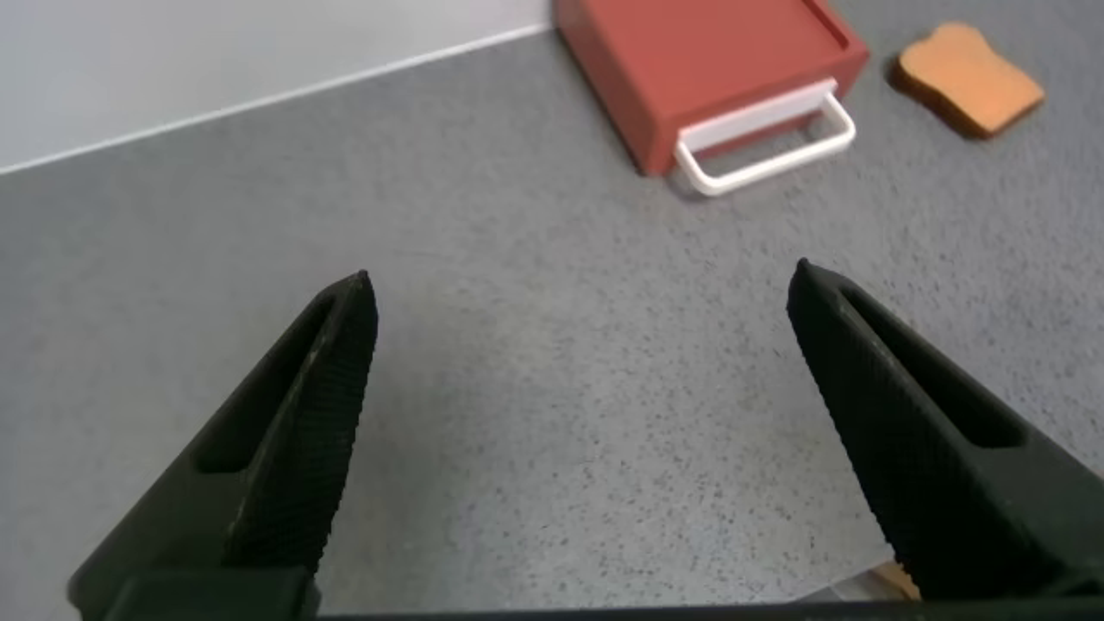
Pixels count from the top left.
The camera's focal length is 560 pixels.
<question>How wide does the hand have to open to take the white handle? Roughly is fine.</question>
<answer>Around 60 mm, I'd say.</answer>
